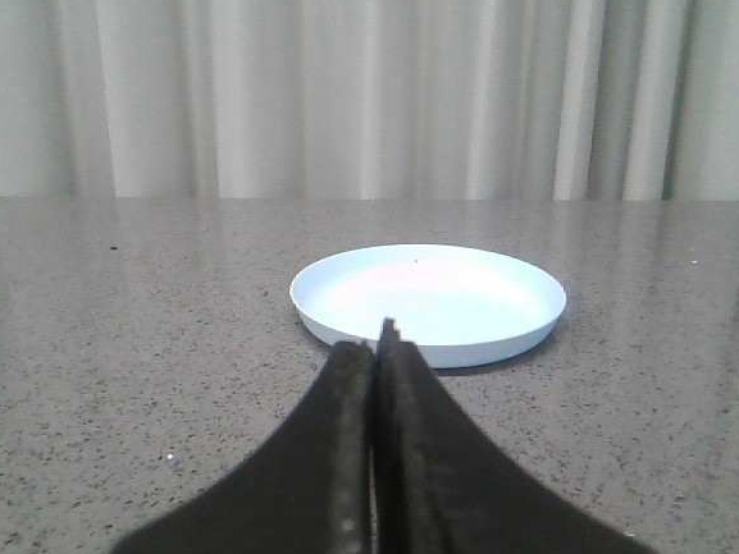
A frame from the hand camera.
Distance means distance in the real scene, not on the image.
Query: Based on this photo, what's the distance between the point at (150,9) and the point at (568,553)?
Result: Roughly 30.3 inches.
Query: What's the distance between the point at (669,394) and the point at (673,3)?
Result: Roughly 21.7 inches.
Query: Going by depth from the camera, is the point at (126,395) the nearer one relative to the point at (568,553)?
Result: No.
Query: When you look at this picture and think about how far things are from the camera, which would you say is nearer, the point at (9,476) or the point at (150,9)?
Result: The point at (9,476).
